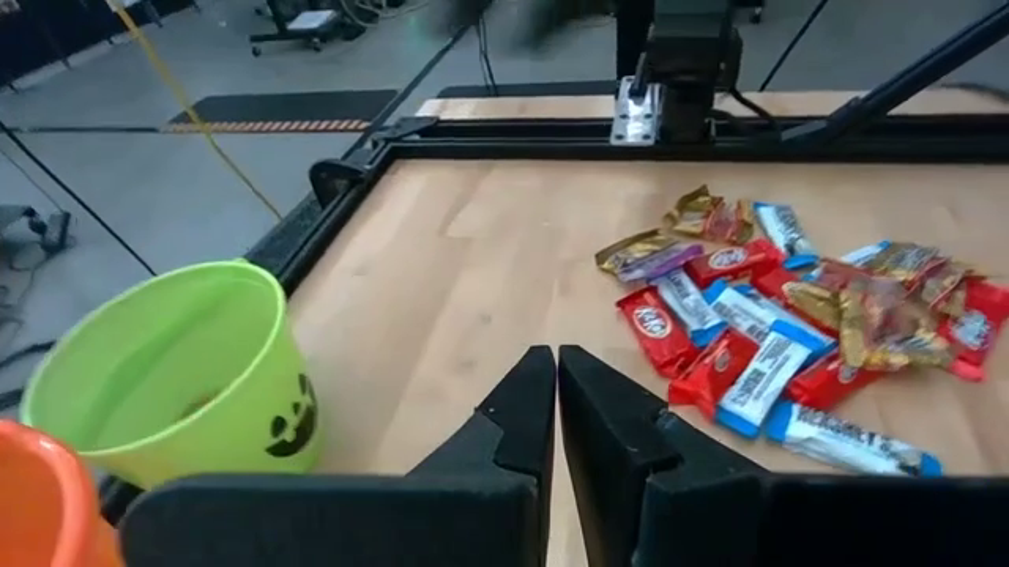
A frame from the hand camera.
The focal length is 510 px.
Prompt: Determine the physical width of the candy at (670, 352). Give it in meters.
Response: 0.030 metres

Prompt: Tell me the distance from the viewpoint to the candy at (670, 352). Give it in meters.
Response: 0.377 metres

